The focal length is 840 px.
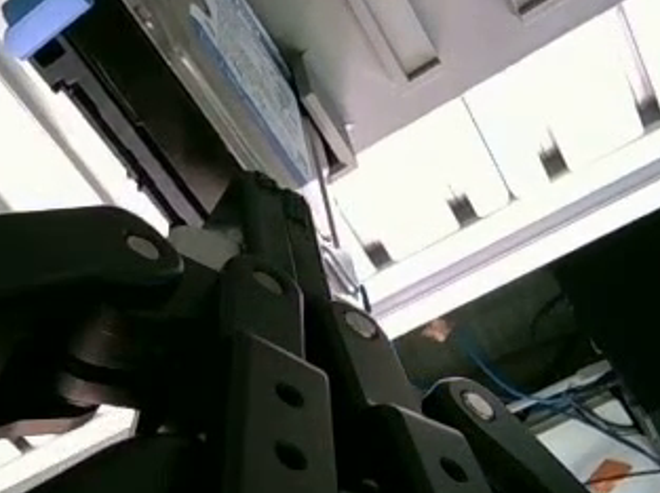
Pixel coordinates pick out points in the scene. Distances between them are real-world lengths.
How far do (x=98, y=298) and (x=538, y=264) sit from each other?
0.990 feet

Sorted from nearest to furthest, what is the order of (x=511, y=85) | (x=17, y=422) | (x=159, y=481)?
(x=159, y=481) < (x=17, y=422) < (x=511, y=85)

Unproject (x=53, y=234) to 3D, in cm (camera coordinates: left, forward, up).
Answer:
(3.5, 10.2, 0.2)

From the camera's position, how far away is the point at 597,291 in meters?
1.285

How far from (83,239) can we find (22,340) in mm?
15

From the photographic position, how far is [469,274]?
0.378 metres

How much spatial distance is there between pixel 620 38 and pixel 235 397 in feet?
0.946

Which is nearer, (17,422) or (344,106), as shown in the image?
(17,422)

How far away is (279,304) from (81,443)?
32.1 cm

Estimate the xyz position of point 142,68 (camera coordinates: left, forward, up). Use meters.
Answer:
(0.035, 0.155, 0.034)

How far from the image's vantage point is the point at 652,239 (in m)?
1.305

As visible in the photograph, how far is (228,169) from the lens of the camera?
0.169m

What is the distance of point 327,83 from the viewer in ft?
1.035

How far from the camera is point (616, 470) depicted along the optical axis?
1452 millimetres

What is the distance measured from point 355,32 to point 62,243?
0.731 feet

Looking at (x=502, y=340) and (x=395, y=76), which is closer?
(x=395, y=76)

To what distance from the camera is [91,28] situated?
0.490 ft

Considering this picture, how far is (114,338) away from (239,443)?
3.3 centimetres

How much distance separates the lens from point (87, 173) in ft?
1.082

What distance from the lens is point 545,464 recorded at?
0.113m

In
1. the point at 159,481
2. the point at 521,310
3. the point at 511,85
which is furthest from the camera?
the point at 521,310

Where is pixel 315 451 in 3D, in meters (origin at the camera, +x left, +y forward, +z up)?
(0.002, 0.085, -0.021)

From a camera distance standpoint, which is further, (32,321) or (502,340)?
(502,340)
